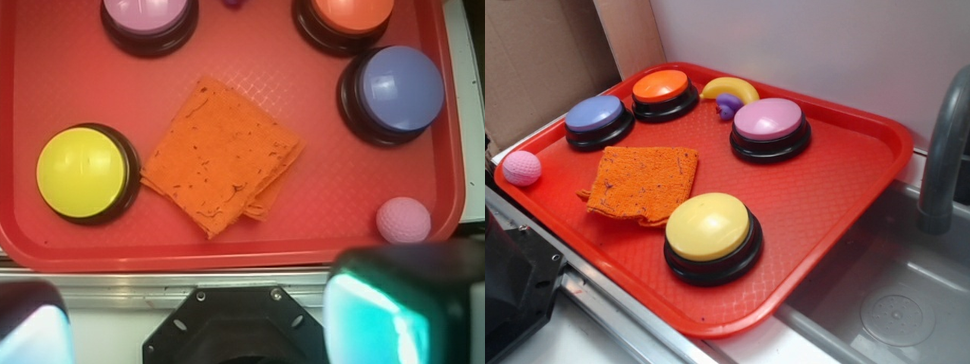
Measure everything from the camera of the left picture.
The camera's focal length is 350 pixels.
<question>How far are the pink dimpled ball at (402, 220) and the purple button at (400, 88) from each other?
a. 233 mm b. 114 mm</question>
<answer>b</answer>
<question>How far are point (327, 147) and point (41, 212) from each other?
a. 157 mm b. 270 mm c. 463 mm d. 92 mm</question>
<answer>b</answer>
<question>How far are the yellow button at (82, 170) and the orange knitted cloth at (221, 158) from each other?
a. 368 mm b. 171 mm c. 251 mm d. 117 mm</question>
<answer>d</answer>
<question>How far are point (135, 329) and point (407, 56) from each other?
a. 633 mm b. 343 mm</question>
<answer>b</answer>
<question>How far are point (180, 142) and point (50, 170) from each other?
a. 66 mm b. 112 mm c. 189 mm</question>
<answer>b</answer>
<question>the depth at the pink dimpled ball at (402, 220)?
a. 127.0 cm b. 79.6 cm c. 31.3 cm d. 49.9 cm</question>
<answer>c</answer>
